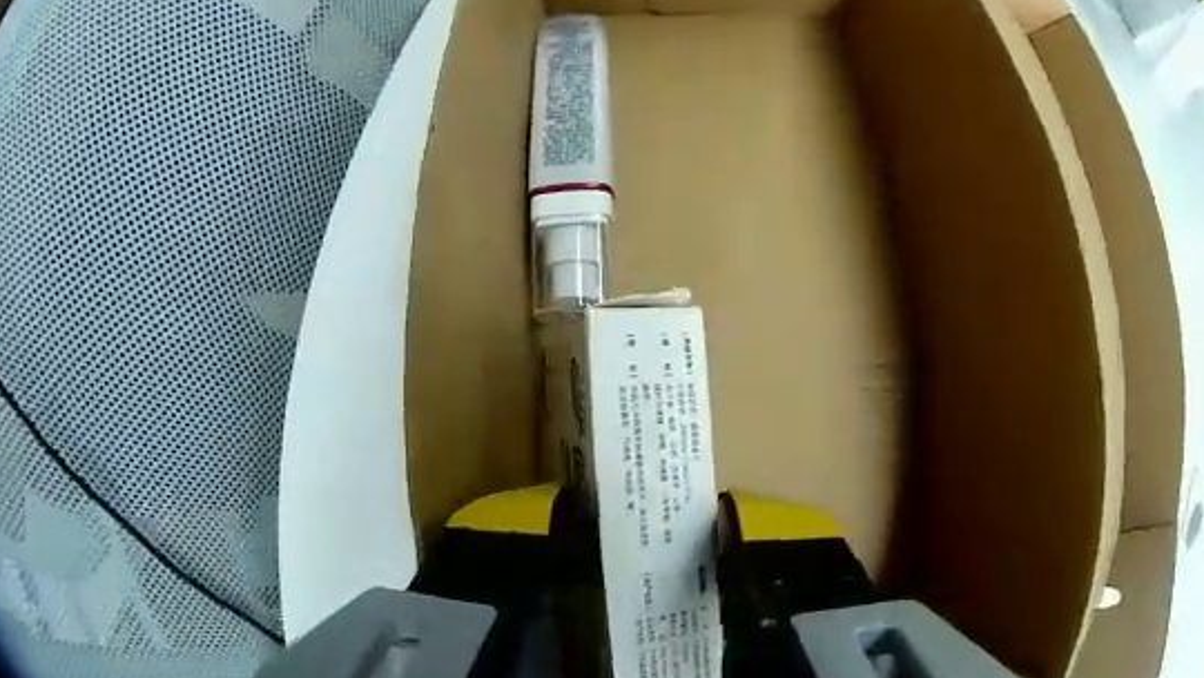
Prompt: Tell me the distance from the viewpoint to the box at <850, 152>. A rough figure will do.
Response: Roughly 18 centimetres.

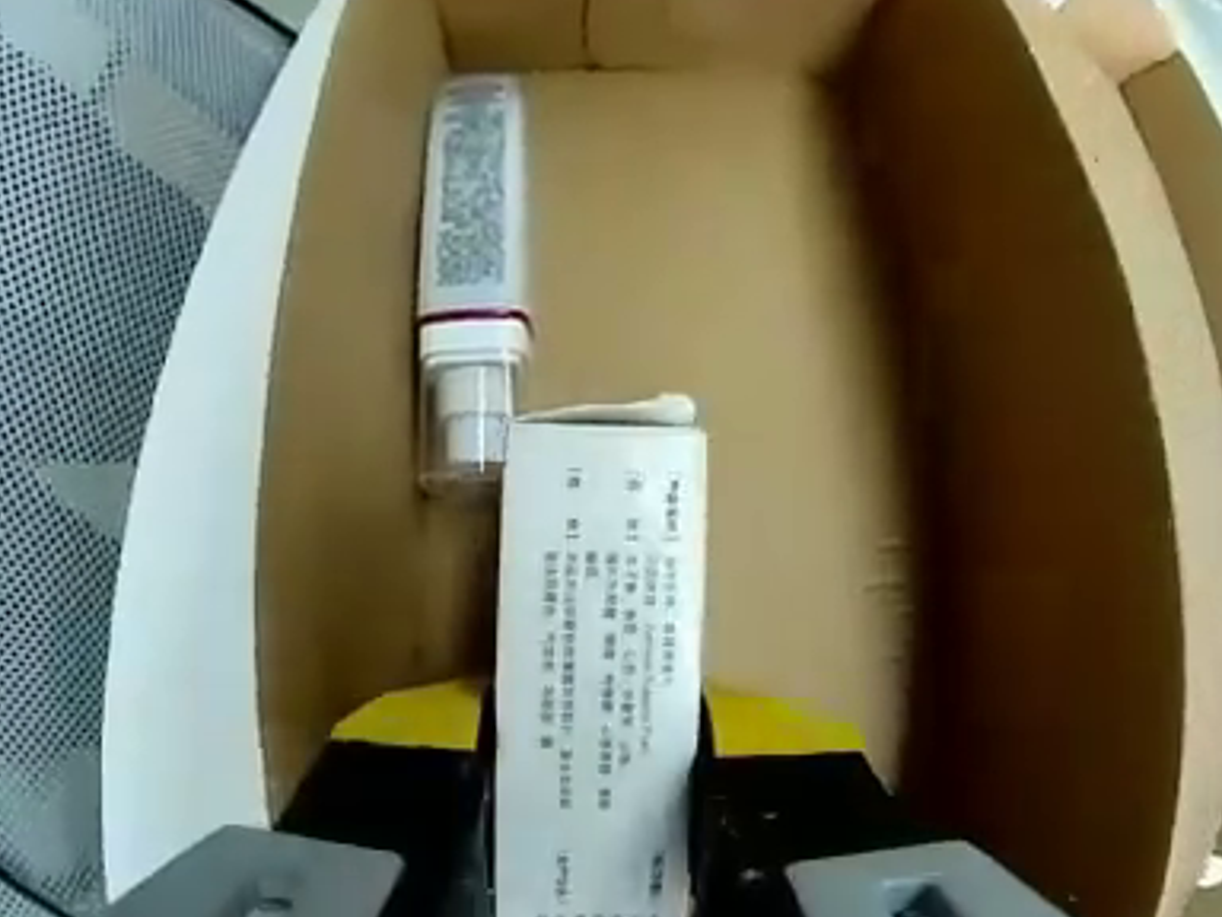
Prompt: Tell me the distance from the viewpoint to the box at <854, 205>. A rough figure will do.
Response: Roughly 20 centimetres.

